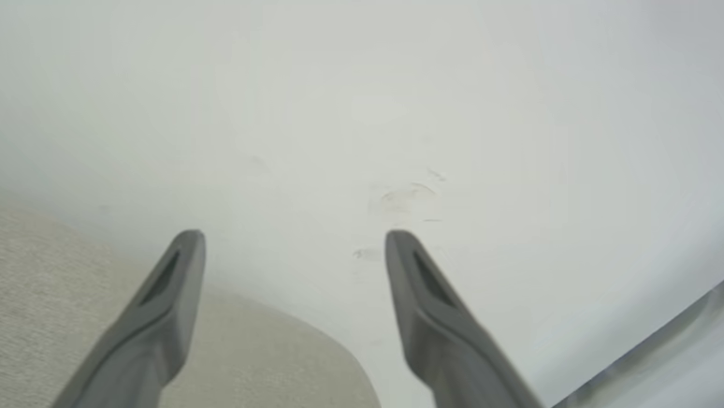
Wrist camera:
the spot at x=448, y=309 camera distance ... 9 centimetres
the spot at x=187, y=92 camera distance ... 50 centimetres
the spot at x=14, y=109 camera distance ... 47 centimetres
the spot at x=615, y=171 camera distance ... 65 centimetres
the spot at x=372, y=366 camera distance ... 76 centimetres
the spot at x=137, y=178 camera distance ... 53 centimetres
